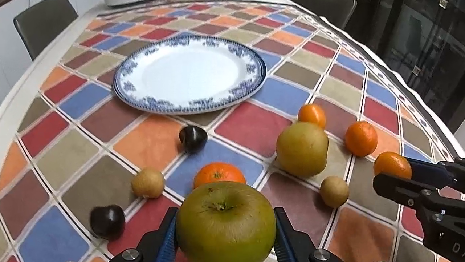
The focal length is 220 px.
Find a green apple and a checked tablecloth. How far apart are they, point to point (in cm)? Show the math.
Green apple: pixel (226, 227), depth ≈ 8.8 cm
Checked tablecloth: pixel (355, 235), depth ≈ 16.5 cm
Gap in the image plane ≈ 12.2 cm
Depth gap = 16.5 - 8.8 = 7.7 cm
Distance = √(gap in the image plane² + depth gap²) = √(12.2² + 7.7²) = 14.4 cm
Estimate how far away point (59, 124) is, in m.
0.233
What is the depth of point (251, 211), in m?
0.094
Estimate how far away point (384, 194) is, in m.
0.136
